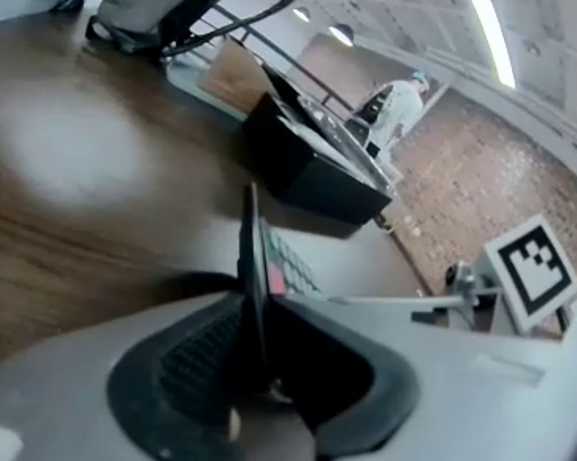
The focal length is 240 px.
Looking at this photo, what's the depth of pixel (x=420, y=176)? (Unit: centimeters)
335.9 cm
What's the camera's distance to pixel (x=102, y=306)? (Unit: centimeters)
11.0 cm
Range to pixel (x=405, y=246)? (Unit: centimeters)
334.8 cm
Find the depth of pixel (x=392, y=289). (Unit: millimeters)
394 mm
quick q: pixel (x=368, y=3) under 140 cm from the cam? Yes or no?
No
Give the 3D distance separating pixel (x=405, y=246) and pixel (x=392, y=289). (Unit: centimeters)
330.6 cm
